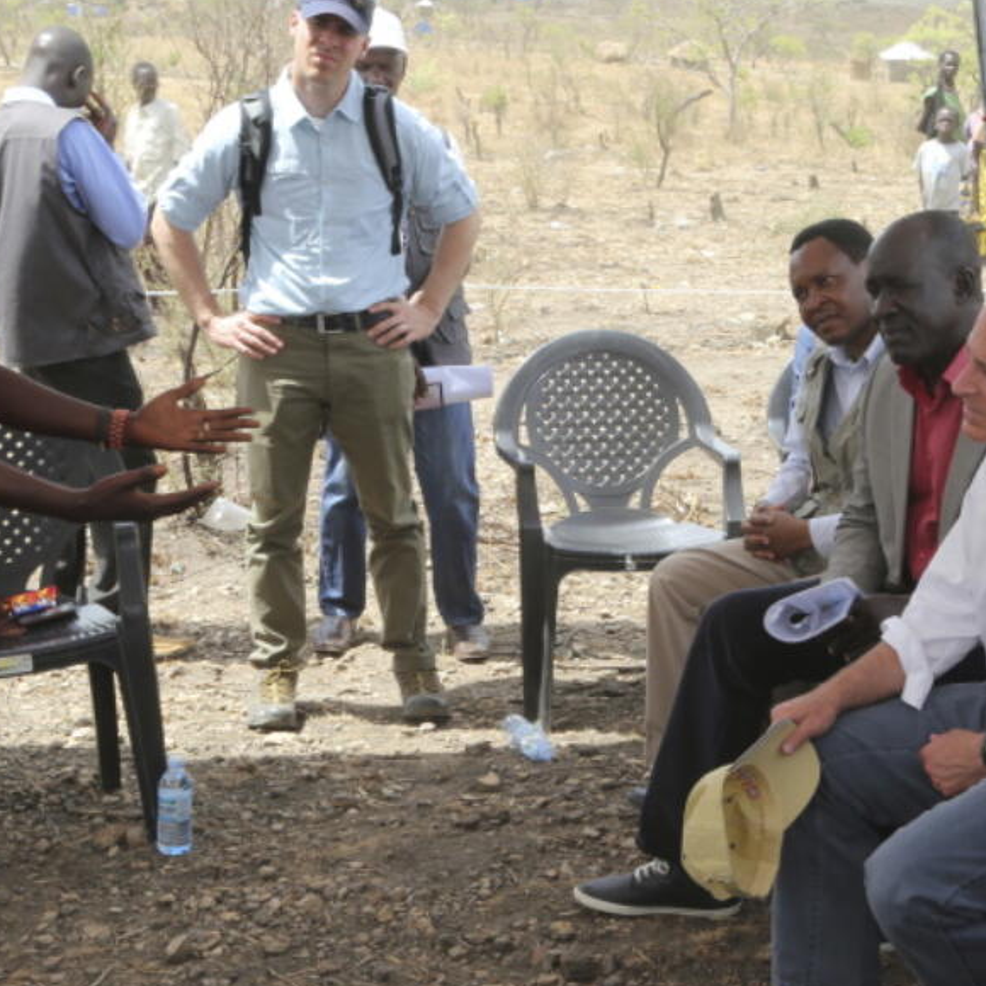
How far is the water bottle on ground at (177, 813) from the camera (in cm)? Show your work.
Opposite edges: (177, 758), (172, 856)
Real size ≈ 23.2 cm
Size in pixels = √((177 - 172)² + (856 - 758)²) = 98 px
Focal length ≈ 1940 px
Depth = focal length × real size / size in pixels = 1940 × 23.2 / 98 = 459.3 cm
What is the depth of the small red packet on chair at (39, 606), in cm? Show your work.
Opposite edges: (8, 615), (72, 601)
Real size ≈ 15.5 cm
Size in pixels = √((72 - 8)² + (615 - 601)²) = 66 px
Depth = focal length × real size / size in pixels = 1940 × 15.5 / 66 = 455.6 cm
